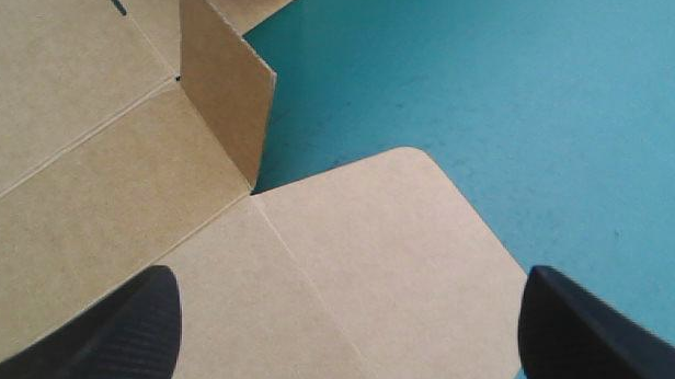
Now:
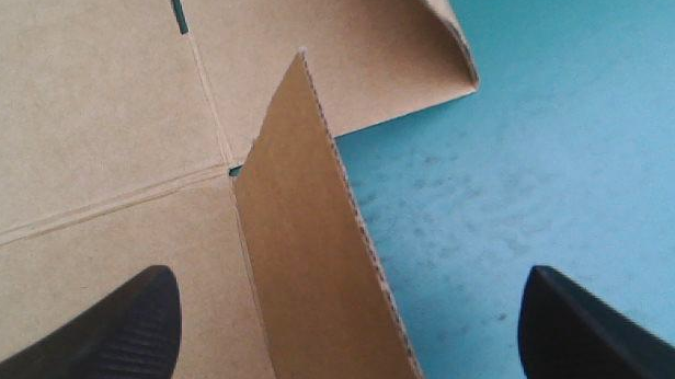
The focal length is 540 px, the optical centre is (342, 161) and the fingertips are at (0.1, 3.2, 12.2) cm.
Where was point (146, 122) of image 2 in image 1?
[119, 69]
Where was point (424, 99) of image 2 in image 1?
[274, 7]
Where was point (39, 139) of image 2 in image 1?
[60, 98]
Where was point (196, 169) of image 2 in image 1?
[156, 84]
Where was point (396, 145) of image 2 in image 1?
[267, 36]
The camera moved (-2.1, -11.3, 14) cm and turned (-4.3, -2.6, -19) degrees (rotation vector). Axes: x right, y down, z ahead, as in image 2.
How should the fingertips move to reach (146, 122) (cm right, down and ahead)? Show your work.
Match in image 1: (119, 69)
Lens distortion: small
Corrected for the turn = (119, 69) rotated by (4.3, 2.6, 19) degrees = (191, -35)
Disparity in y = -35 - 122 = -157 px
Pixels from centre = -35 - 161 = -196 px
Depth = (focal length * move down - pixels from centre * move ahead) / disparity = (540 * (-11.3) - (-196) * 14) / (-157) = (-6102 - (-2744)) / (-157) = -3358 / (-157) = 21.4 cm
Right of the camera = (x - centre x) * depth / focal length = (146 - 342) * 21.4 / 540 = -7.8 cm
Down from the camera = (y - centre y) * depth / focal length = (122 - 161) * 21.4 / 540 = -1.5 cm
From the fingertips = (right, down, depth) - fingertips = (-7.8, -1.5, 21.4) - (0.1, 3.2, 12.2) = (-7.9, -4.7, 9.2) cm
If I closed now, would that point be between the fingertips? no
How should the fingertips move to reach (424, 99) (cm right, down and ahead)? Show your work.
Match in image 1: (274, 7)
Lens distortion: small
Corrected for the turn = (274, 7) rotated by (4.3, 2.6, 19) degrees = (359, -47)
Disparity in y = -47 - 99 = -146 px
Pixels from centre = -47 - 161 = -208 px
Depth = (focal length * move down - pixels from centre * move ahead) / disparity = (540 * (-11.3) - (-208) * 14) / (-146) = (-6102 - (-2912)) / (-146) = -3190 / (-146) = 21.8 cm
Right of the camera = (x - centre x) * depth / focal length = (424 - 342) * 21.8 / 540 = 3.3 cm
Down from the camera = (y - centre y) * depth / focal length = (99 - 161) * 21.8 / 540 = -2.5 cm
From the fingertips = (right, down, depth) - fingertips = (3.3, -2.5, 21.8) - (0.1, 3.2, 12.2) = (3.2, -5.7, 9.6) cm
If I closed now, would that point be between the fingertips? no
